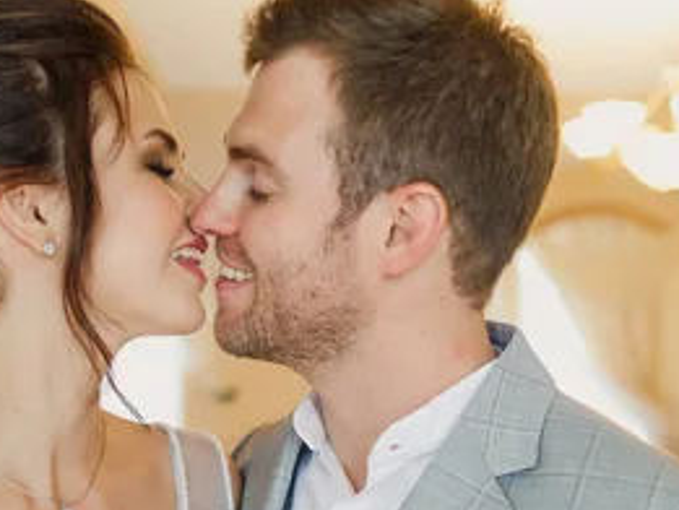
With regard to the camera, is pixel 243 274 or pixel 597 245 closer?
pixel 243 274

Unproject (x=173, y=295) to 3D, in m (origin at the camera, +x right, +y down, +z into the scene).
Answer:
(-0.21, 0.05, 1.69)

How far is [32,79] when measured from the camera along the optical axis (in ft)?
5.19

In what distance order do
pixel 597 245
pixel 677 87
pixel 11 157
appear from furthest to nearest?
pixel 597 245 → pixel 677 87 → pixel 11 157

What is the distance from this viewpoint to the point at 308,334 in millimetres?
1724

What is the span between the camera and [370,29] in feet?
5.74

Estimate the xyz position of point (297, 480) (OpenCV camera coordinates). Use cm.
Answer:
(-6, 31, 182)

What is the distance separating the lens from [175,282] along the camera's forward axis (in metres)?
1.69

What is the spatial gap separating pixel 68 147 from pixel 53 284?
0.17m

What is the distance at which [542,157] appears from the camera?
6.05ft

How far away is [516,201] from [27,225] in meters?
0.65

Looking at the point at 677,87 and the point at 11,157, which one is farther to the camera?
the point at 677,87

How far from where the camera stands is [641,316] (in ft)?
26.3

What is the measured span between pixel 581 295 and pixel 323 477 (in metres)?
6.34

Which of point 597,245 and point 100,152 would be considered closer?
point 100,152

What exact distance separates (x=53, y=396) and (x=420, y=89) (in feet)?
1.99

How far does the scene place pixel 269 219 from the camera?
1762mm

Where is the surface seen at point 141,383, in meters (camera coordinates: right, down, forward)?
(-1.12, 0.73, 7.52)

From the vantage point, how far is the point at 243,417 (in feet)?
25.0

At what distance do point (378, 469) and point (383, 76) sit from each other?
50 cm

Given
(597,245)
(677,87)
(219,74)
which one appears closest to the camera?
(677,87)

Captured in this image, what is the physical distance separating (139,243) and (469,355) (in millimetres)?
448

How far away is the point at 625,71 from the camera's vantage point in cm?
658
